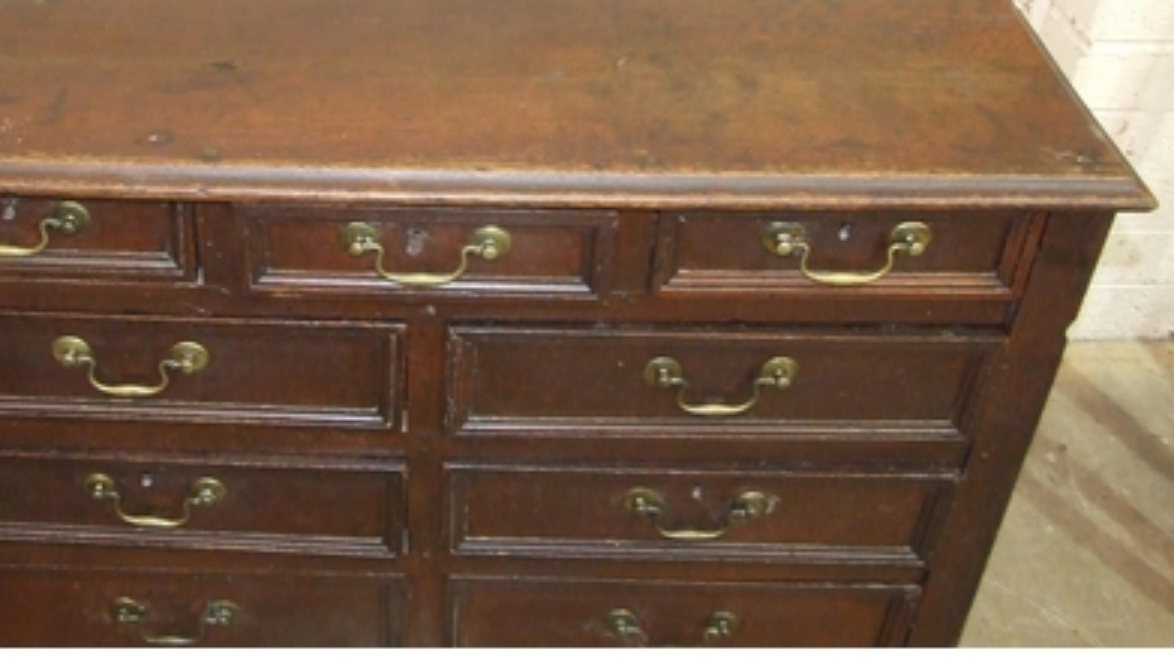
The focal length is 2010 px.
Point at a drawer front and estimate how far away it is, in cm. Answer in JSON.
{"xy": [142, 364], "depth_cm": 152.9}
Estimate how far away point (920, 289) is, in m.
1.470
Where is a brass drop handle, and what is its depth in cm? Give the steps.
Pixel: (421, 280)
Edge pixels: (340, 244), (505, 253)
Apparent size = sqrt((505 - 340)^2 + (253 - 244)^2) = 165 px
Actual size ≈ 11.9 cm
Distance = focal length * actual size / apparent size = 2010 * 11.9 / 165 = 145.0 cm
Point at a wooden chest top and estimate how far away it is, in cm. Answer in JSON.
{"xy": [430, 16], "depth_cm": 155.3}
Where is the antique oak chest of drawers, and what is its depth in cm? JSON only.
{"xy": [430, 232], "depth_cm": 144.7}
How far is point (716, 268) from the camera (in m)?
1.463
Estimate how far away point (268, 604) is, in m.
1.666
